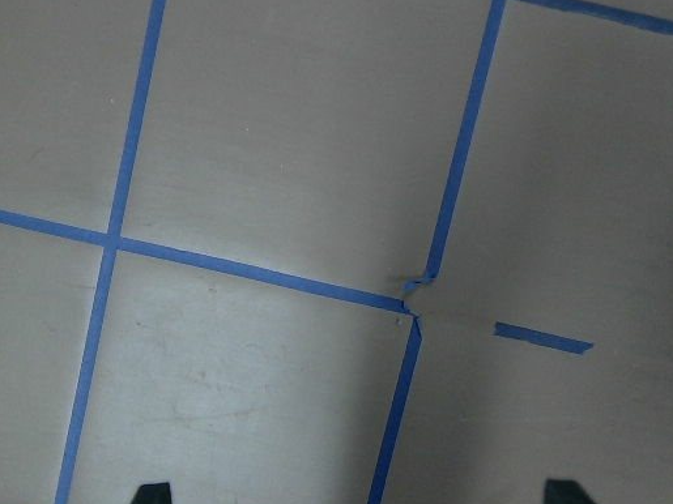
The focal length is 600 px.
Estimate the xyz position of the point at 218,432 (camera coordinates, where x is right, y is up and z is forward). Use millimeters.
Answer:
(-92, -142, 466)

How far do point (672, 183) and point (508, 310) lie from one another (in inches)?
5.88

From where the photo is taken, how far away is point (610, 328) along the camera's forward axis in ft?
1.504

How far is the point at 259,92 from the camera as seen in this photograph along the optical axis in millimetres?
450

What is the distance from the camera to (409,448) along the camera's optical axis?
0.466 metres

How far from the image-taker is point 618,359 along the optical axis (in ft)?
1.508

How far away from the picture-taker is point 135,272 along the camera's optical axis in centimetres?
45.9

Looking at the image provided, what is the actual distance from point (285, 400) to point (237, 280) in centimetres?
10.0

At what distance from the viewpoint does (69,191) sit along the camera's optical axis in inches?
17.92

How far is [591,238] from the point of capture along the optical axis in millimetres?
454

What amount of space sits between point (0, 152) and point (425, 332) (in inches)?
13.82

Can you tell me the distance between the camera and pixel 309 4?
0.445m

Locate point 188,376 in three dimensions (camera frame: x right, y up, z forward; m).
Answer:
(-0.115, -0.097, 0.464)

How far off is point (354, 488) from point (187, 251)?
226 millimetres

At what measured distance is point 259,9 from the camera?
0.446 metres

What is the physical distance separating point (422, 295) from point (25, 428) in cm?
32.9

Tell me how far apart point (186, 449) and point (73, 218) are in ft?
0.654

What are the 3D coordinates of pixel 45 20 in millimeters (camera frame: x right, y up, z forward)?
(-217, 173, 447)
